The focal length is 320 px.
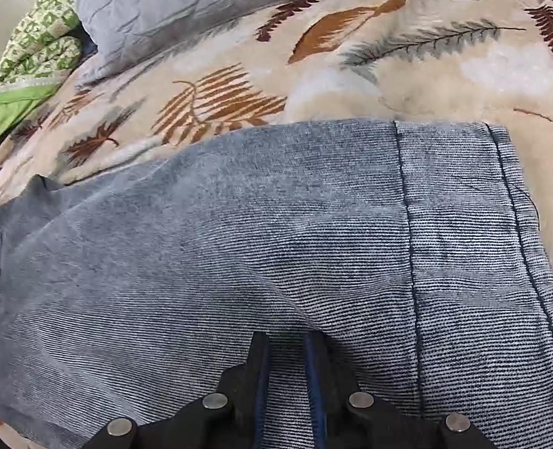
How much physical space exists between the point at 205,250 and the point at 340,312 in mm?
70

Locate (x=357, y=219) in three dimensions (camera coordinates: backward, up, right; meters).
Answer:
(-0.127, 0.003, 0.034)

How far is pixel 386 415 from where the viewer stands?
0.214 ft

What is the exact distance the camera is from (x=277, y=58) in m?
0.286

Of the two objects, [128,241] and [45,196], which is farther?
[45,196]

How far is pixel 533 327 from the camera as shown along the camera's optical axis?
84 mm

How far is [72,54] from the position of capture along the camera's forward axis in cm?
52.8

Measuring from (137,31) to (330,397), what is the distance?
53.1cm

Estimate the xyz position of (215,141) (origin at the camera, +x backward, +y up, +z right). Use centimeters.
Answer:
(-17.9, 4.9, -3.6)

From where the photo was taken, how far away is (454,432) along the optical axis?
57 mm

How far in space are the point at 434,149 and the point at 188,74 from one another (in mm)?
299

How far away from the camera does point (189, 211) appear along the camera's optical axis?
161mm

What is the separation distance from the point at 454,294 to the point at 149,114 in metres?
0.318

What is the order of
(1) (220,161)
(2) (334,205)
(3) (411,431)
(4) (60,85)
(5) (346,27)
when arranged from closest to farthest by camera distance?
1. (3) (411,431)
2. (2) (334,205)
3. (1) (220,161)
4. (5) (346,27)
5. (4) (60,85)

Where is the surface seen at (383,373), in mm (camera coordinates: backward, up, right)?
(-96, -51, 37)

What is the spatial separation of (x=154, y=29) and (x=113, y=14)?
0.104 metres

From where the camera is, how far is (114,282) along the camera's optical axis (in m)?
0.161

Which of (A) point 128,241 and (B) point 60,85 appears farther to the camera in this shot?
(B) point 60,85

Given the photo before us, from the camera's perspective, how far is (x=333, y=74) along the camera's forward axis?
0.176 meters

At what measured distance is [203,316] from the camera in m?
0.130

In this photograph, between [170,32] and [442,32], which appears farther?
[170,32]

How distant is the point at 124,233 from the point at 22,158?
46.3 centimetres

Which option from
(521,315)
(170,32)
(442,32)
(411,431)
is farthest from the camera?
(170,32)
